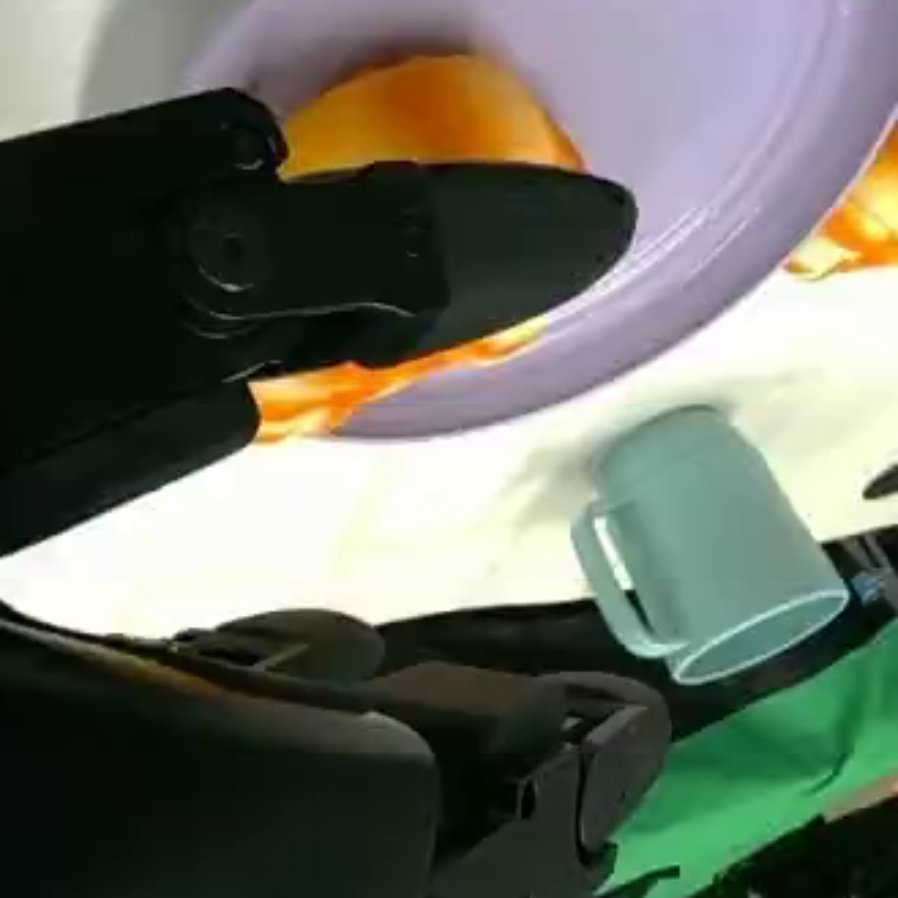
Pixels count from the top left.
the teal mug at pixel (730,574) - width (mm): 89
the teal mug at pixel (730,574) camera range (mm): 414
